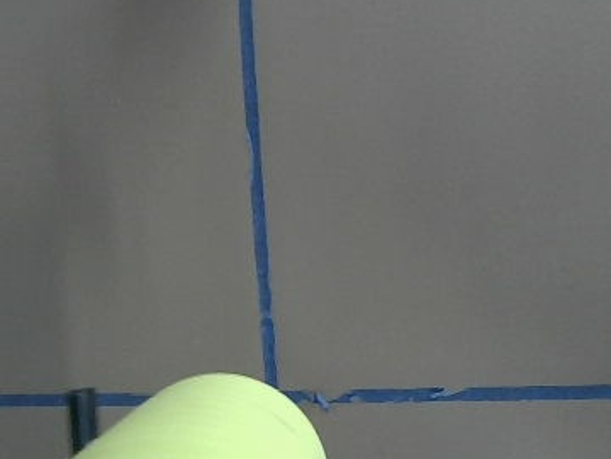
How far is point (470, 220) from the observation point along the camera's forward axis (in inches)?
21.72

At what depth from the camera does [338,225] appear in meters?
0.56

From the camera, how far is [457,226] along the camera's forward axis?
0.55m

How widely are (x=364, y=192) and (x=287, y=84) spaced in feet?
0.31

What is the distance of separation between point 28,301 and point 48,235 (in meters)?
0.06

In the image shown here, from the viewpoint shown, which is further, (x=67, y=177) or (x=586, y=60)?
(x=67, y=177)

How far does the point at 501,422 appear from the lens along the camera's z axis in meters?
0.56

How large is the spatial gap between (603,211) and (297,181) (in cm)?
21.0

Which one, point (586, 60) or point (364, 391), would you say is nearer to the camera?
point (586, 60)

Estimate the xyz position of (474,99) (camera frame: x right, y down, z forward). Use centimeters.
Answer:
(11.7, -9.0, 54.5)

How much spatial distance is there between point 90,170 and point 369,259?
0.22 m

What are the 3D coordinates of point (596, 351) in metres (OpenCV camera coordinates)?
(0.198, 0.083, 0.547)

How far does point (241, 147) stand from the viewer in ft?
1.87

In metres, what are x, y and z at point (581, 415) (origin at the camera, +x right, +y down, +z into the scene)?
(0.189, 0.127, 0.551)

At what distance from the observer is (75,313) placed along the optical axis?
1.961 feet

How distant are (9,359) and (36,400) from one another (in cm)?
3.8

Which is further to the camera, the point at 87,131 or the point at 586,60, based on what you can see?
the point at 87,131

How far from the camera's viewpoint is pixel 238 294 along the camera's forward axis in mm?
579

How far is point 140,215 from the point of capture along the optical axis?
58.5 centimetres

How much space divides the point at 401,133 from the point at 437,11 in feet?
0.29

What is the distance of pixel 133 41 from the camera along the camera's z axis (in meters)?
0.57
